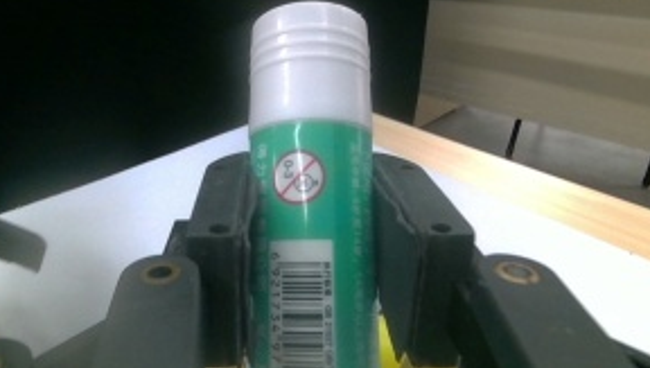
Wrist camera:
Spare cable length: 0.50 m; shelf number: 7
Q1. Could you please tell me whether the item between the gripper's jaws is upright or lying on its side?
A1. Upright

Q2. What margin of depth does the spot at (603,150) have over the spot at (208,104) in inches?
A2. roughly 34.3 inches

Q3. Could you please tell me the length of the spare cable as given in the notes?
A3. 0.50 m

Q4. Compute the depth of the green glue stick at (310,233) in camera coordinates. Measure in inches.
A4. roughly 3.1 inches

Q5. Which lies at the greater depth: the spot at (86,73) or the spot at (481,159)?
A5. the spot at (86,73)

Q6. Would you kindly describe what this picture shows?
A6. A dark grey gripper is holding a green glue stick with a white cap above a white surface with a light wooden edge.

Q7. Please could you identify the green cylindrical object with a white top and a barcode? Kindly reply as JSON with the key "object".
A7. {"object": "glue stick"}

